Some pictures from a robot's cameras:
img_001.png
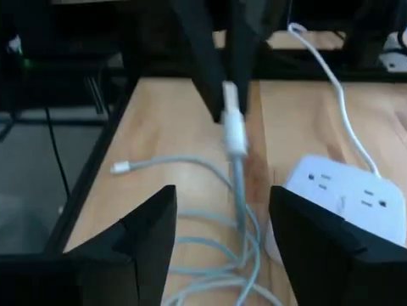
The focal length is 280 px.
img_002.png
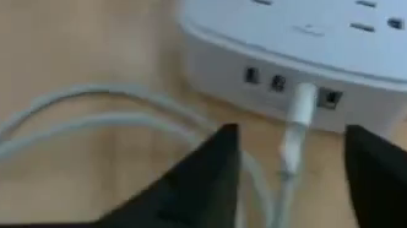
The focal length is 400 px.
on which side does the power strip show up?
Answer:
right
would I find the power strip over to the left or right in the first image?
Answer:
right
